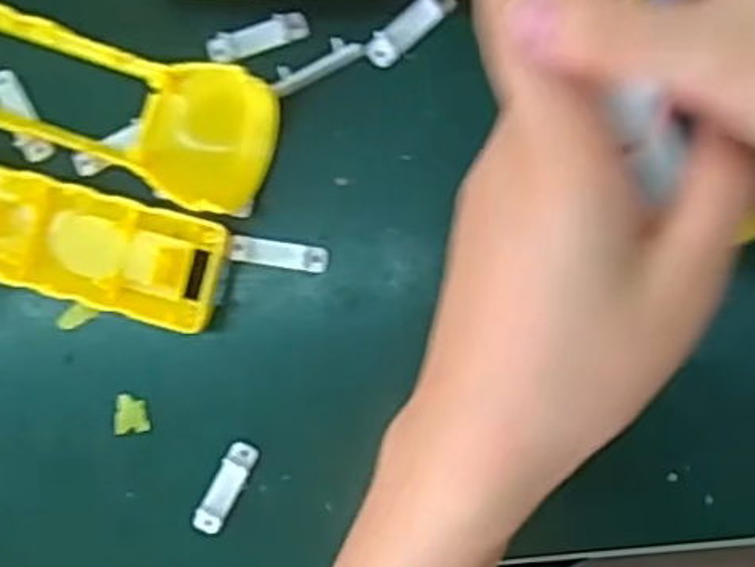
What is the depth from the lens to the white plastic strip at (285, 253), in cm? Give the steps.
Edges: (230, 248), (328, 263)
Real size across the view ≈ 3.8 cm
Size in the image = √((328 − 230)² + (263 − 248)²) = 99 px
Focal length ≈ 960 px
Depth = focal length × real size ÷ size in the image = 960 × 3.8 ÷ 99 = 36.8 cm
